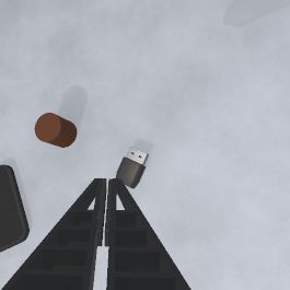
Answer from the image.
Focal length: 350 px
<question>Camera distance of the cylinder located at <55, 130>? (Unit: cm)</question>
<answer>The camera is 26.4 centimetres from the cylinder located at <55, 130>.</answer>
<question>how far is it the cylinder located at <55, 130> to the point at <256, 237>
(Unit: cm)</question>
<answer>They're about 16.1 centimetres apart.</answer>
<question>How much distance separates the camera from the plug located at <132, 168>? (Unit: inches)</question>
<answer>Maybe 10.3 inches.</answer>
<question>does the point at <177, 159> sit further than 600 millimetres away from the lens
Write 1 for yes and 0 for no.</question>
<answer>0</answer>
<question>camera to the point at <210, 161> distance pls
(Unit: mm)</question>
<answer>258 millimetres or so.</answer>
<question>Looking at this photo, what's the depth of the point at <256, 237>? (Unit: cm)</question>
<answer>Roughly 24.2 centimetres from the viewpoint.</answer>
